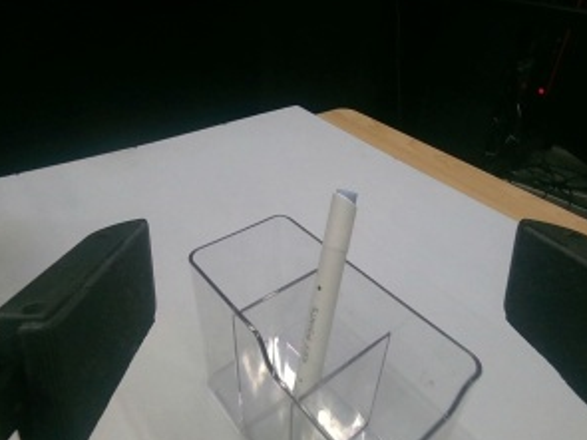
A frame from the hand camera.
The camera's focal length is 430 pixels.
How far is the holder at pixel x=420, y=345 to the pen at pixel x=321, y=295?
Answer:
4.9cm
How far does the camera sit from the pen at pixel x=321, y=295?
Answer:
20.5cm
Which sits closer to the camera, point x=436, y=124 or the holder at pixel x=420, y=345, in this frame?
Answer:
the holder at pixel x=420, y=345
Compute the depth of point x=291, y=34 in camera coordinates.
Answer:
111.0cm
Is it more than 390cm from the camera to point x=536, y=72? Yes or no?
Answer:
no
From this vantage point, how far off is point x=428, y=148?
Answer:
60.5cm
